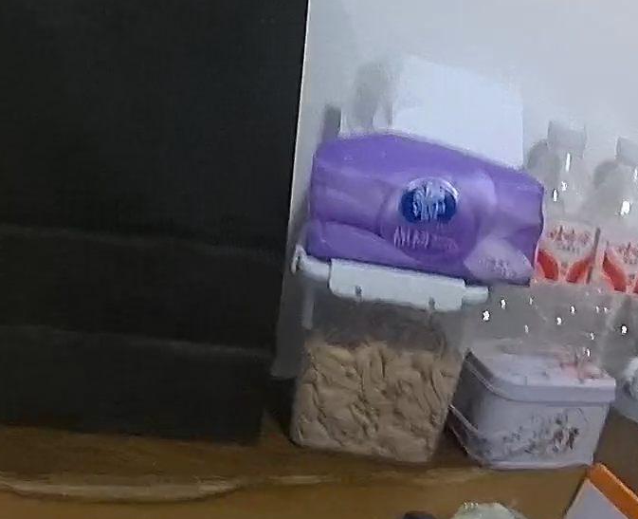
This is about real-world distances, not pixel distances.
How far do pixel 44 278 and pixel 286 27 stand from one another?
0.20 metres

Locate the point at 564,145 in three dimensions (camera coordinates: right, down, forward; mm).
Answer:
(194, -91, 527)

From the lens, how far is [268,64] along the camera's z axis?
1.267 feet

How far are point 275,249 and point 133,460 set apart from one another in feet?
0.50

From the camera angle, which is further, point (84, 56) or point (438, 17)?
point (438, 17)

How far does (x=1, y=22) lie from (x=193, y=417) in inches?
10.59

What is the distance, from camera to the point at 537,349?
1.649 feet

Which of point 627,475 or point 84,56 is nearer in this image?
point 84,56

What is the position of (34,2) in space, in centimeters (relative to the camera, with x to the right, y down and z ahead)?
(-15.6, -15.3, 36.8)

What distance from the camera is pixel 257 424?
434 mm

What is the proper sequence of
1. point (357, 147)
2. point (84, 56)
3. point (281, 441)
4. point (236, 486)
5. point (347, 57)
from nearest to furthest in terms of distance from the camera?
point (236, 486) < point (84, 56) < point (357, 147) < point (281, 441) < point (347, 57)

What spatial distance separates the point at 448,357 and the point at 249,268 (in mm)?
132

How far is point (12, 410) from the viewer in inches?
16.15

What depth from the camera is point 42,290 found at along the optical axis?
15.78 inches

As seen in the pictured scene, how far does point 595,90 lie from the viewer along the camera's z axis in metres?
0.55

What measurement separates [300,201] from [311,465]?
0.17 metres

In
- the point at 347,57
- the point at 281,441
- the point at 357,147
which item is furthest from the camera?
the point at 347,57

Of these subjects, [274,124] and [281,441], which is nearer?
[274,124]

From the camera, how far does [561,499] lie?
32.3cm

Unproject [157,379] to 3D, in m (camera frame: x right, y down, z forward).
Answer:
(-0.098, 0.073, 0.419)

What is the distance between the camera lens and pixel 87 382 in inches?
16.28

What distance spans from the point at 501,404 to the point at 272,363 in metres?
0.15

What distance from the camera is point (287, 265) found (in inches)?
17.38
